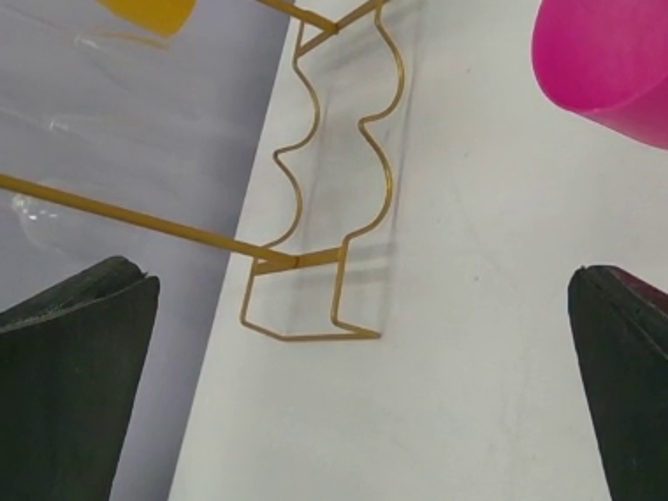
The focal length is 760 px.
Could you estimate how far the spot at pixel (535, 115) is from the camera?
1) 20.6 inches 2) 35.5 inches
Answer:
1) 20.6 inches
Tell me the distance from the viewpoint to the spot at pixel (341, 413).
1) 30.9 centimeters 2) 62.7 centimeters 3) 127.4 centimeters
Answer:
2) 62.7 centimeters
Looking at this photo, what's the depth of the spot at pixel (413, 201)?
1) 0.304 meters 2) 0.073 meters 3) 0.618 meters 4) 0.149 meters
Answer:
3) 0.618 meters
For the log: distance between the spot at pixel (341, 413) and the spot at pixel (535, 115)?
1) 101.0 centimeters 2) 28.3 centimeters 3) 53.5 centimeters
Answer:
2) 28.3 centimeters
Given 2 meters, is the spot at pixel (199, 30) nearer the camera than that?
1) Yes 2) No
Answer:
1) Yes
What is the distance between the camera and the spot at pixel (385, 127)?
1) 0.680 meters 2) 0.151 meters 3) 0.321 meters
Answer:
1) 0.680 meters
